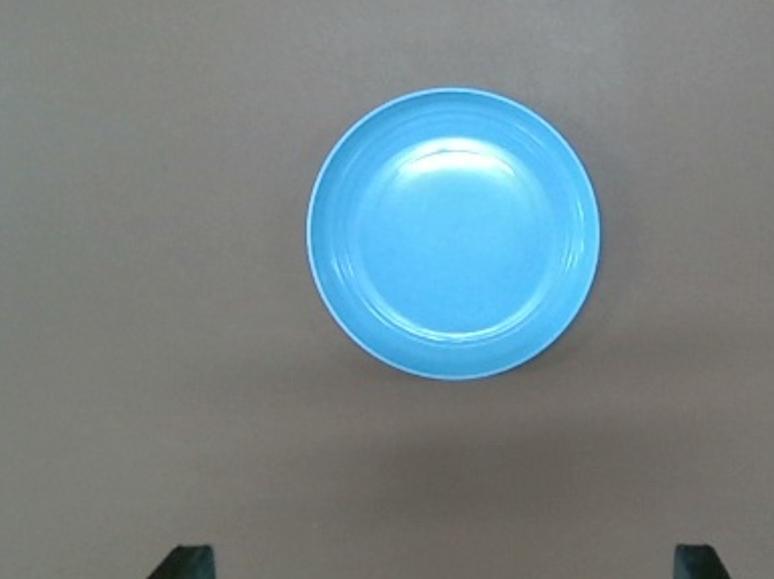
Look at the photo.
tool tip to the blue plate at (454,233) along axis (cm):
39
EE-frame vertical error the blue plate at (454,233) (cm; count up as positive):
5
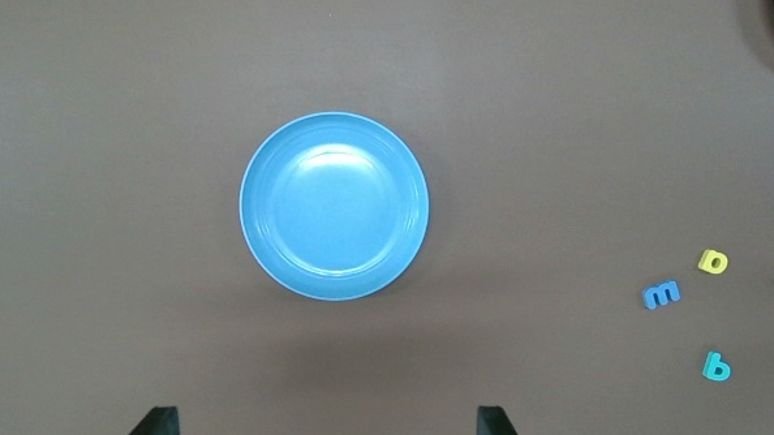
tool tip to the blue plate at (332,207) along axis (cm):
39
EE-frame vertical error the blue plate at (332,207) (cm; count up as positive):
5
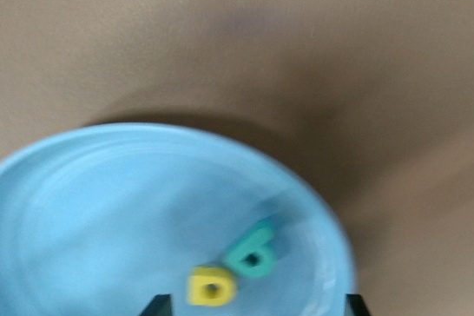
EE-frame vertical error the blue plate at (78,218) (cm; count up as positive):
4
